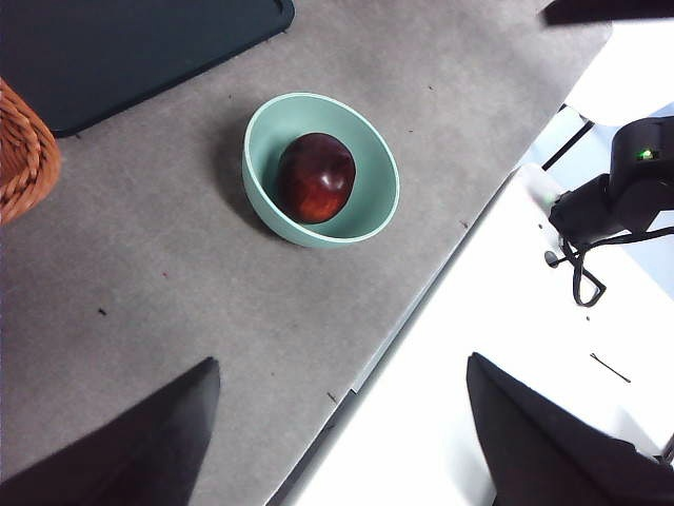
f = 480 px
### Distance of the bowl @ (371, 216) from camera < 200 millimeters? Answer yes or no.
no

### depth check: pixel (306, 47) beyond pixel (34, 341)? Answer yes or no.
yes

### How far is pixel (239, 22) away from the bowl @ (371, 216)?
213 millimeters

